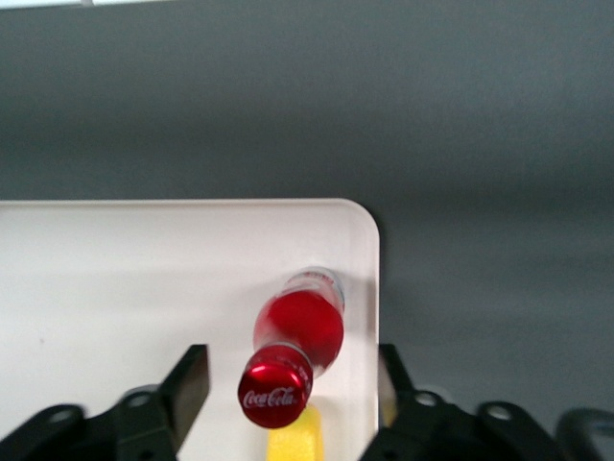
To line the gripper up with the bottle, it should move 0.4 cm right and 0.2 cm up.
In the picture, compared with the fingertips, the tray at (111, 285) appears higher.
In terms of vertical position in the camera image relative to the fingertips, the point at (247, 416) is further down.
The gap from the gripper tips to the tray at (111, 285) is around 23.5 cm.
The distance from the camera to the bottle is 19.0 cm.
